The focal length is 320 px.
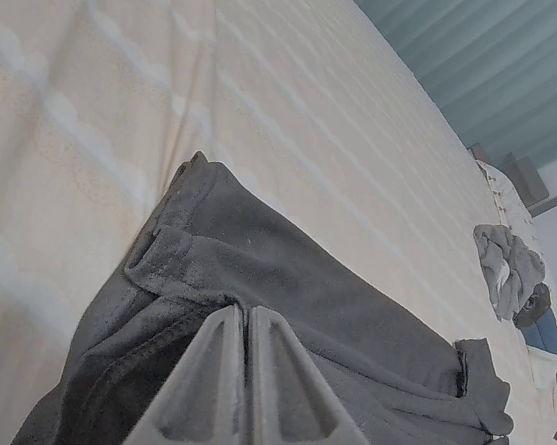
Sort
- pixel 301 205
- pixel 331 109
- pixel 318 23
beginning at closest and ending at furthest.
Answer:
pixel 301 205, pixel 331 109, pixel 318 23

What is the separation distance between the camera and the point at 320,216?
0.942 feet

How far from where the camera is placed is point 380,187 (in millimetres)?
408

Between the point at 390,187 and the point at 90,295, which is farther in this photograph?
the point at 390,187

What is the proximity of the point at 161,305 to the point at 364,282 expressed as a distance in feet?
0.598

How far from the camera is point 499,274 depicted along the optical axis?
64.5 centimetres

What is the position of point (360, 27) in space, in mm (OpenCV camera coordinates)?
(262, -574, 847)

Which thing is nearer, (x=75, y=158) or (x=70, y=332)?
(x=70, y=332)

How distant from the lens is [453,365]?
1.185 feet

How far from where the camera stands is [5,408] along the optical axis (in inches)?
3.53

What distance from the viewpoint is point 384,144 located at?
48.9 cm

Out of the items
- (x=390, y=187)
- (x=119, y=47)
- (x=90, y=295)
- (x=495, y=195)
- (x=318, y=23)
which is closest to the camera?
(x=90, y=295)

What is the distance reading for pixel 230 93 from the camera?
25.6 centimetres

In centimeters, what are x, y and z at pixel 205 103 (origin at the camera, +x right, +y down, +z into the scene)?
(-5.3, -8.6, 22.1)

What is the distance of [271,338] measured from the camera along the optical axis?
8.4cm

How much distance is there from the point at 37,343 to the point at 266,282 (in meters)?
0.119

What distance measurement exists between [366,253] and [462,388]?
0.222m

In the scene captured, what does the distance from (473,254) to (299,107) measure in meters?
0.549

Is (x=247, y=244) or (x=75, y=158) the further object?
(x=247, y=244)

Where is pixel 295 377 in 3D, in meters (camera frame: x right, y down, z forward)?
(0.004, 0.035, 0.072)

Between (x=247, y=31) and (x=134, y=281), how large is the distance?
0.992ft

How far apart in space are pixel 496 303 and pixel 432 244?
0.312 meters

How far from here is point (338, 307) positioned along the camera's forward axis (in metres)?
0.234
